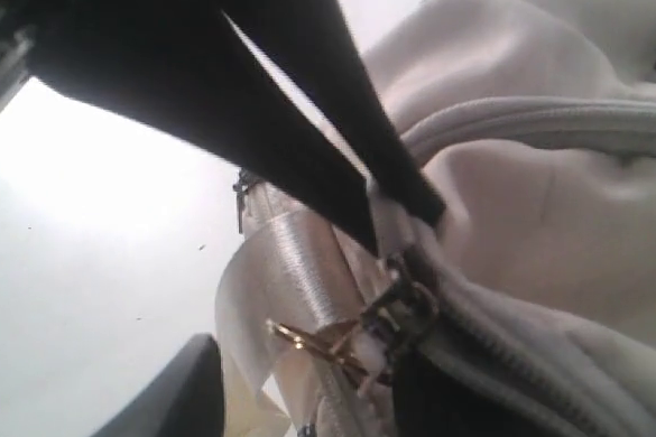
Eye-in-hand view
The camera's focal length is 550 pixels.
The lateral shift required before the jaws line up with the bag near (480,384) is 1.1 inches right.
